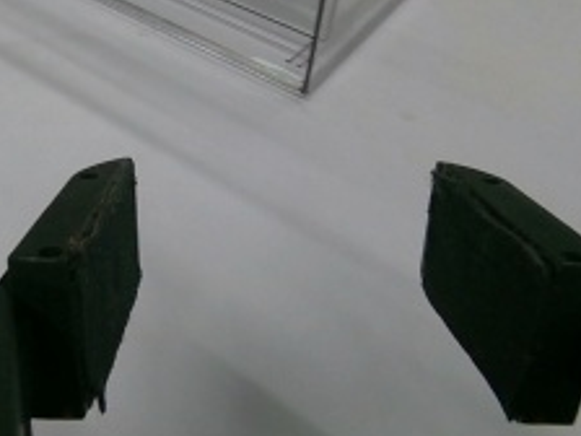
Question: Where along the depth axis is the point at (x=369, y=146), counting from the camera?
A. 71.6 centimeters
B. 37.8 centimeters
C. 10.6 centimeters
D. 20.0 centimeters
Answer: D

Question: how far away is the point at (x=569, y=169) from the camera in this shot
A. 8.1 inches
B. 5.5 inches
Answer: A

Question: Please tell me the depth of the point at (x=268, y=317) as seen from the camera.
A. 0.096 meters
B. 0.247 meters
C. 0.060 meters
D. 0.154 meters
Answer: D

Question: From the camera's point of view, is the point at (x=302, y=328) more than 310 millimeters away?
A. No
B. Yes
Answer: A

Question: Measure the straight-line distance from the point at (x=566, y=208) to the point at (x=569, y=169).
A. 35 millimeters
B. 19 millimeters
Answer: B

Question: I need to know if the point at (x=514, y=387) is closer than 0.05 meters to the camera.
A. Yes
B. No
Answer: B

